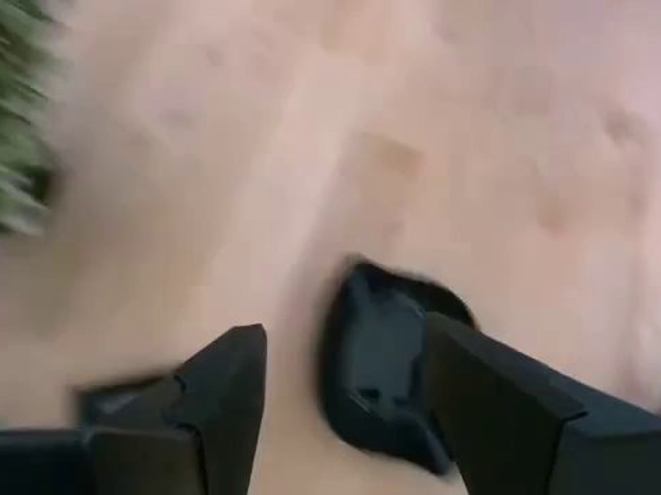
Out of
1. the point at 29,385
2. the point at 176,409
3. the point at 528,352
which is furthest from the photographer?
the point at 528,352

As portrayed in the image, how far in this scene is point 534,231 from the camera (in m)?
0.273

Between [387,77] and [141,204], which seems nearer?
[141,204]

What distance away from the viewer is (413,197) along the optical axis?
0.272 meters

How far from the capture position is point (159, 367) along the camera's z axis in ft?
0.742

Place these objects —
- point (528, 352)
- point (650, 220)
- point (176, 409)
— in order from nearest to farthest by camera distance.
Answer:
point (176, 409)
point (528, 352)
point (650, 220)

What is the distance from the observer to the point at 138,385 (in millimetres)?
222

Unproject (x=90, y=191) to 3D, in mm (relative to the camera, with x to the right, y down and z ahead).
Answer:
(-141, -33, 251)

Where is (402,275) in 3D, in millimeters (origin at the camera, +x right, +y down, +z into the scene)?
(40, 16, 256)

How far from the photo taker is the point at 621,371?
0.253m

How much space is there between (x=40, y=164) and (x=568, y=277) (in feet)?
1.042

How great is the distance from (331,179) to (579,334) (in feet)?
0.542

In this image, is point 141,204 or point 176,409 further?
point 141,204

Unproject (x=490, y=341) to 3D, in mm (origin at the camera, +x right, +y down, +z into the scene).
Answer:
(31, 19, 90)

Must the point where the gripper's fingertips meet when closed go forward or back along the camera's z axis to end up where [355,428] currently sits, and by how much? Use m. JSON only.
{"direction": "forward", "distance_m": 0.116}

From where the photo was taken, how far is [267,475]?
0.217 meters

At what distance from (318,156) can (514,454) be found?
224 millimetres

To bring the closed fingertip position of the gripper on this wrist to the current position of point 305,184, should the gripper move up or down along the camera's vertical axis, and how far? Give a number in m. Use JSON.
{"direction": "up", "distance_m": 0.057}

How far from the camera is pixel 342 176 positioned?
0.271 metres

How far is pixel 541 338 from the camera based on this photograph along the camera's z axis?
0.254 meters

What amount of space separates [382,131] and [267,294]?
0.126 m

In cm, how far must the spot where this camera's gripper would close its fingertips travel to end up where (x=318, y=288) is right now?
13.9

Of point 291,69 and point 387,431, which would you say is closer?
point 387,431

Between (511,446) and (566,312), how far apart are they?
0.217m

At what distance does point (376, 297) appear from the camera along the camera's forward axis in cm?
24.9

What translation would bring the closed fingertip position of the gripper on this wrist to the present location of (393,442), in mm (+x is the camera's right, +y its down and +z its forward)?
(29, 77, 114)

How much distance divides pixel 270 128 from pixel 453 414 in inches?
8.80
